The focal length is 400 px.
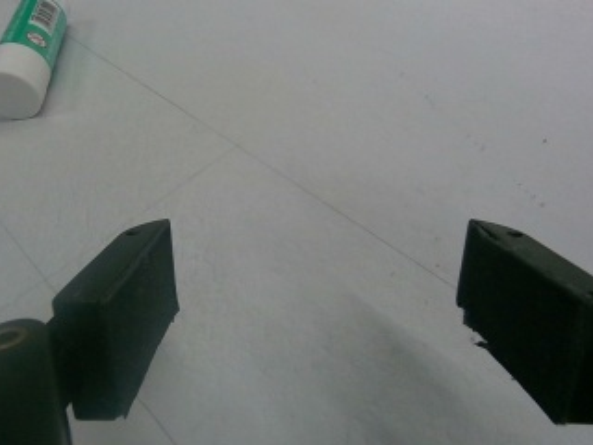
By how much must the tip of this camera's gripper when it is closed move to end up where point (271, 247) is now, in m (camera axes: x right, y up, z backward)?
(-0.014, -0.003, -0.036)

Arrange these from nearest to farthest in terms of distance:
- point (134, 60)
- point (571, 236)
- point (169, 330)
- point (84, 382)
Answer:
point (84, 382)
point (169, 330)
point (571, 236)
point (134, 60)

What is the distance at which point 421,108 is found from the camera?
197mm

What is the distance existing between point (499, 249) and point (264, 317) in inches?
2.98

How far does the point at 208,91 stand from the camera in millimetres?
204

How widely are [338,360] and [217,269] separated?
0.051 metres

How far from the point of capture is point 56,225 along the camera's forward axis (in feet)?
0.500

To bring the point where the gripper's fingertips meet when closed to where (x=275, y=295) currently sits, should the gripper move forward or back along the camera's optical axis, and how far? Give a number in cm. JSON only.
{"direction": "forward", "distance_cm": 2.4}

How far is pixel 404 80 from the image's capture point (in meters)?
0.211

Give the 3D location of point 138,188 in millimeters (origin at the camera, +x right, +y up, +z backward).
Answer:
(-66, 14, -165)

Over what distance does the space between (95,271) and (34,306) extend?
0.083 m

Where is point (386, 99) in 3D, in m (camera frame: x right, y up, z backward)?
(0.044, 0.061, -0.202)

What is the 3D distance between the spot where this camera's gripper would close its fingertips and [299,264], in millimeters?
33

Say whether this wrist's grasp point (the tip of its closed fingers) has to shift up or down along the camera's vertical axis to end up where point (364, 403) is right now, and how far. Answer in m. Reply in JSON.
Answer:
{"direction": "down", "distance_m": 0.046}

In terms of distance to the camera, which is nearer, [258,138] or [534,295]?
[534,295]

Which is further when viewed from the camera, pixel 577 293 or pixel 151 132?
pixel 151 132

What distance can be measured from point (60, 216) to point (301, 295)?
0.330 ft

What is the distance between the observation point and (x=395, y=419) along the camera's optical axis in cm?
11.5

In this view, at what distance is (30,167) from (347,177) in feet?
0.451

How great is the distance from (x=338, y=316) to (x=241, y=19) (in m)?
0.203

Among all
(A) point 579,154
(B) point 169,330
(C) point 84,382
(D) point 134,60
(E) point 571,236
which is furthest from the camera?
(D) point 134,60

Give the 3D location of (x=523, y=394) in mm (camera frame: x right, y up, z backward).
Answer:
(66, -50, -120)

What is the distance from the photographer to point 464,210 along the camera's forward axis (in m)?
0.161

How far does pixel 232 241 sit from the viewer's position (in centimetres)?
14.9

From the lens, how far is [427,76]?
21.4 centimetres

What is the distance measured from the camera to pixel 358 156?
0.177 metres

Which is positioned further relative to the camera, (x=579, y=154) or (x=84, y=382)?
(x=579, y=154)
